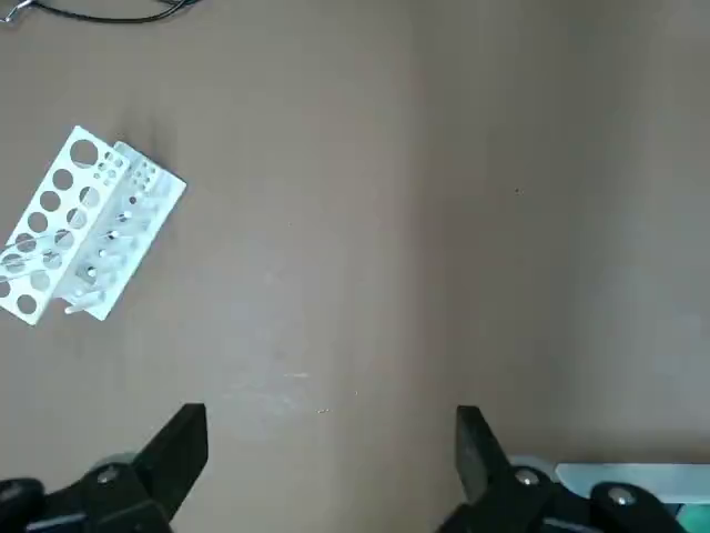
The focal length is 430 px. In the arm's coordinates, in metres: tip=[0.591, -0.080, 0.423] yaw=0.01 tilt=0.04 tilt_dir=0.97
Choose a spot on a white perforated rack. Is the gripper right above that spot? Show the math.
White perforated rack: at (97, 211)
Where the gripper would land: (348, 281)
Error right in the picture ≈ -0.274 m
Error up in the picture ≈ 0.089 m
Picture right, in the arm's axes = (cos(yaw), sin(yaw)) = (cos(0.01), sin(0.01)) = (1.000, 0.010)
Picture up, in the arm's axes = (-sin(yaw), cos(yaw)) = (-0.010, 1.000)
Move = error right × picture right + error up × picture up = -0.274 × (1.000, 0.010) + 0.089 × (-0.010, 1.000) = (-0.275, 0.086) m
Target = tip + move = (0.591, -0.080) + (-0.275, 0.086) = (0.316, 0.006) m
Length of the move = √((-0.275)² + 0.086²) = 0.288 m
Lined up (within 0.02 m)? 0.288 ≥ 0.02, so no
